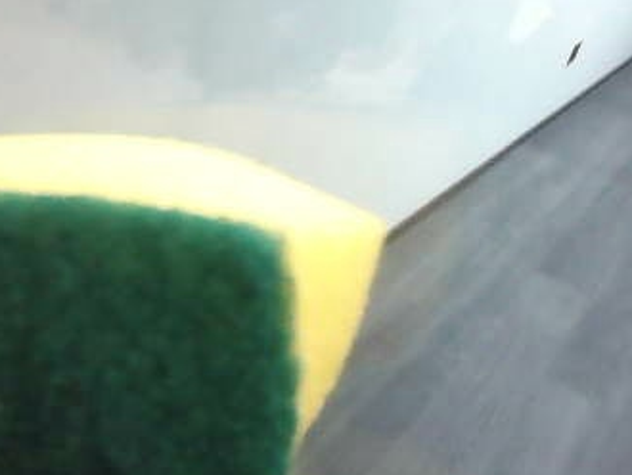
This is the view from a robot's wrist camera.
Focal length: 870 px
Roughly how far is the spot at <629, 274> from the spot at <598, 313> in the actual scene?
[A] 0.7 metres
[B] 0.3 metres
[B] 0.3 metres
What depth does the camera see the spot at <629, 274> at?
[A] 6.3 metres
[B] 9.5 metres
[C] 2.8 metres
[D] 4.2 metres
[C] 2.8 metres
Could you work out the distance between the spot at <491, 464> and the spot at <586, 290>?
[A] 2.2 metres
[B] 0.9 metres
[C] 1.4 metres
[B] 0.9 metres
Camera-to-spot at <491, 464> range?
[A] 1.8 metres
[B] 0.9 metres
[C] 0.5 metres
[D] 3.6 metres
[A] 1.8 metres
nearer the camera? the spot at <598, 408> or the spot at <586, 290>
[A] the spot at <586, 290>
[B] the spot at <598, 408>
[B] the spot at <598, 408>
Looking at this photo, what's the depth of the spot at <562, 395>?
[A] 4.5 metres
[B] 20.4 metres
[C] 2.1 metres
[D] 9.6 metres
[C] 2.1 metres
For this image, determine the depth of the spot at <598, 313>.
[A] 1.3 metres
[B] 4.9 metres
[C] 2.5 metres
[C] 2.5 metres
